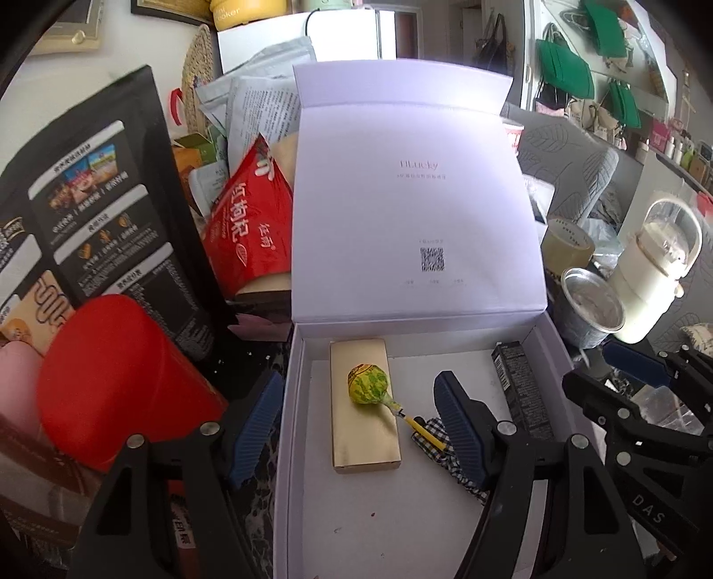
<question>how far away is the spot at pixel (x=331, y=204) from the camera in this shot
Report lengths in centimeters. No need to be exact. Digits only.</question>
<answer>22</answer>
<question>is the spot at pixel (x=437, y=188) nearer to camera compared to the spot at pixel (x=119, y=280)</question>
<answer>No.</answer>
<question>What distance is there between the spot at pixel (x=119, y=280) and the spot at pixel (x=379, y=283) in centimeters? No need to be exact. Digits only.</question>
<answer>20</answer>
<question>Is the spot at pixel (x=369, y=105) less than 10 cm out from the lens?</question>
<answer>No.</answer>
